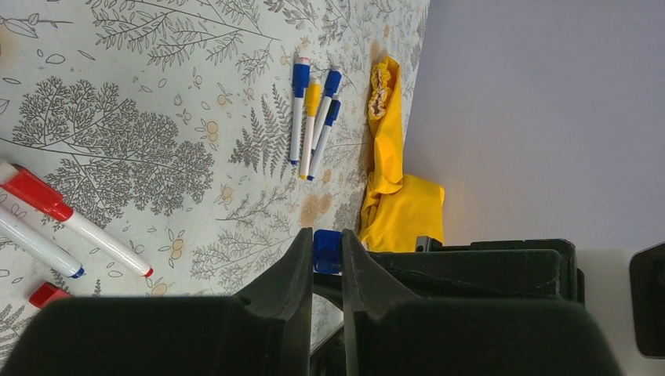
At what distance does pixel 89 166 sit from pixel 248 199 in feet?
0.475

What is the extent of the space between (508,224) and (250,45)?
0.644 m

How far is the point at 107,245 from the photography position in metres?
0.205

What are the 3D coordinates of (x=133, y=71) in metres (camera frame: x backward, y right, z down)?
(-0.205, -0.123, -0.074)

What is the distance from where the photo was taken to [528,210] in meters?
0.692

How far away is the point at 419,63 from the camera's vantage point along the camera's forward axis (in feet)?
2.483

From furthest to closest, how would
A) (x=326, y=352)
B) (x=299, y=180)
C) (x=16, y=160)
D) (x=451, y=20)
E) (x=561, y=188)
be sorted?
(x=451, y=20) → (x=561, y=188) → (x=326, y=352) → (x=299, y=180) → (x=16, y=160)

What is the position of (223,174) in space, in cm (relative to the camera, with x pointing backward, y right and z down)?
(-29.0, -9.5, -1.5)

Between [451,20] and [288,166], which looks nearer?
[288,166]

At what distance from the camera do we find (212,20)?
0.247 m

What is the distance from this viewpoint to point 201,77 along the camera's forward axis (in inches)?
9.78

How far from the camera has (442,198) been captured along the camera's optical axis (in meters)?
0.751

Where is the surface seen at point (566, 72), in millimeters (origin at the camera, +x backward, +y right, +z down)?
(-646, 450, -231)

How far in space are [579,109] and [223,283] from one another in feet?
2.311

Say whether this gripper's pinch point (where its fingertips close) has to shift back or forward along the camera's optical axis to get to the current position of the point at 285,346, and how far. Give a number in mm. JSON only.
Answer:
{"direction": "back", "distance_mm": 96}

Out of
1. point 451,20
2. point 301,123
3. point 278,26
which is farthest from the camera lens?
point 451,20

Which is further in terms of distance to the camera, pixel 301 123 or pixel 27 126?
pixel 301 123

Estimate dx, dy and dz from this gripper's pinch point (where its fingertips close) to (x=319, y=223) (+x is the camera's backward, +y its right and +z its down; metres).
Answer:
(-0.317, -0.018, 0.025)

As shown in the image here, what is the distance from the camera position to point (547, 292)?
0.458ft

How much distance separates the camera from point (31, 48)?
16.1cm

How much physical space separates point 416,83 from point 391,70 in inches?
11.01

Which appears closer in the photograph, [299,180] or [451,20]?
[299,180]

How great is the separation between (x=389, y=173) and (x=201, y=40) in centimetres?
38.7

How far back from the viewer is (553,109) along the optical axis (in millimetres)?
661

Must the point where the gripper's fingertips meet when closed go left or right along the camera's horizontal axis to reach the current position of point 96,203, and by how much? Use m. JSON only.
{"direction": "left", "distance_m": 0.141}

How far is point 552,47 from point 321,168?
555 millimetres

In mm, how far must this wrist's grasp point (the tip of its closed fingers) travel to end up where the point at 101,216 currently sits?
152
